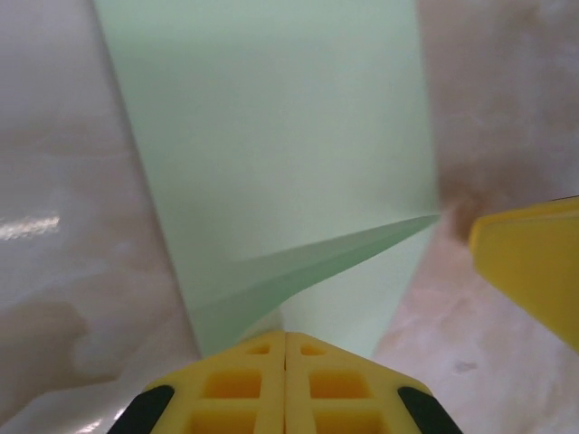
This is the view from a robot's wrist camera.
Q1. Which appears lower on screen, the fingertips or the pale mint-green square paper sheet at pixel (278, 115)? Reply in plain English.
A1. The fingertips are lower in the image.

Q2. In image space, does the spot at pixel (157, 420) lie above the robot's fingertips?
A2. No.

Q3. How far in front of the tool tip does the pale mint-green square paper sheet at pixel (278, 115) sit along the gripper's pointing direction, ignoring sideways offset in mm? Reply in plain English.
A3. The gripper's remaining advance to be level with the pale mint-green square paper sheet at pixel (278, 115) is 40 millimeters.

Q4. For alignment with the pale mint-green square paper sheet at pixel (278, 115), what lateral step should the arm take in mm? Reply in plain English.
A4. The lateral offset of the pale mint-green square paper sheet at pixel (278, 115) from the gripper fingertips is 3 millimeters to the left.

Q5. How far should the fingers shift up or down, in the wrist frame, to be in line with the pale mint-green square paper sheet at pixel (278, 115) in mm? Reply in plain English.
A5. To line the gripper up with the pale mint-green square paper sheet at pixel (278, 115) in its own frame, it must move 53 millimeters up.

